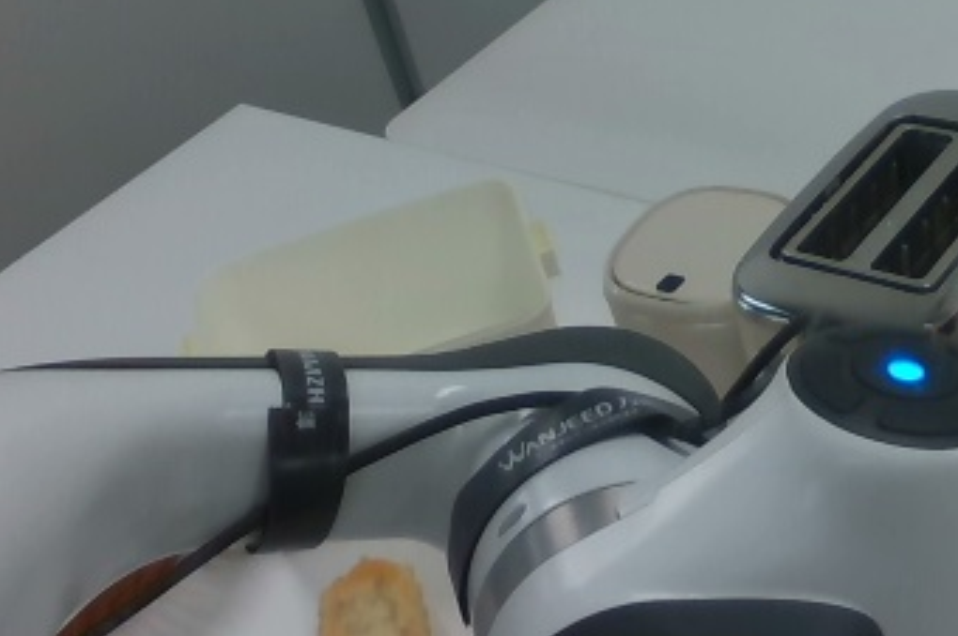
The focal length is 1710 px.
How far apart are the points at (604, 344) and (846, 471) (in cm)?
13.4
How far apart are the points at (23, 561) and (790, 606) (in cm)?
20.3
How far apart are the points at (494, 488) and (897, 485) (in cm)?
13.5
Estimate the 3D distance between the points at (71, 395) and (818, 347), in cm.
21.6
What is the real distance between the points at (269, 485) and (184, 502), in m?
0.03
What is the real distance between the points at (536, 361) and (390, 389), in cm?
5.0
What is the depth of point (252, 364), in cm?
54.6
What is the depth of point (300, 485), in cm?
54.3
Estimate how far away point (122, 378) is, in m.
0.51
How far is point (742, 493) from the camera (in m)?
0.47
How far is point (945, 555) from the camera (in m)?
0.47
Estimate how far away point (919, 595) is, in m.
0.47
